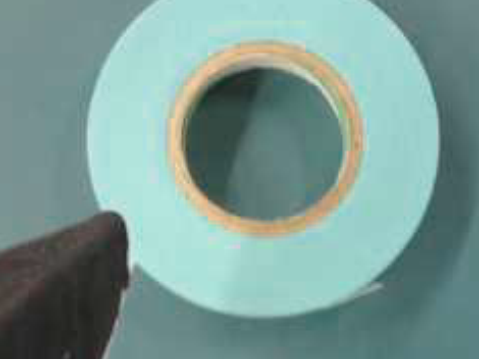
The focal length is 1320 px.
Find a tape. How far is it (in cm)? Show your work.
Location: (294, 21)
Edges: (88, 140), (437, 140)
Apparent size = 437 − 88 = 349 px
Actual size ≈ 5.3 cm
Distance = focal length × actual size / apparent size = 1320 × 5.3 / 349 = 20.0 cm
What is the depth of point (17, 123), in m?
0.213
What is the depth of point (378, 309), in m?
0.214
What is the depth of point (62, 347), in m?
0.130
